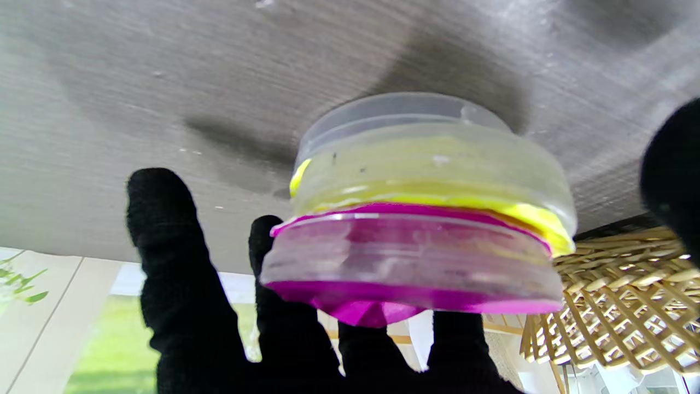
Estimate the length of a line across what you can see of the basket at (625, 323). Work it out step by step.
Physical size ≈ 7.5 cm
Edge pixels: (609, 368), (613, 236)
Size in pixels = sqrt((613 - 609)^2 + (368 - 236)^2) = 132 px
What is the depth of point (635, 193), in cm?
14.3
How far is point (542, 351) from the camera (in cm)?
19.5
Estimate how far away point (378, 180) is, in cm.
6.8
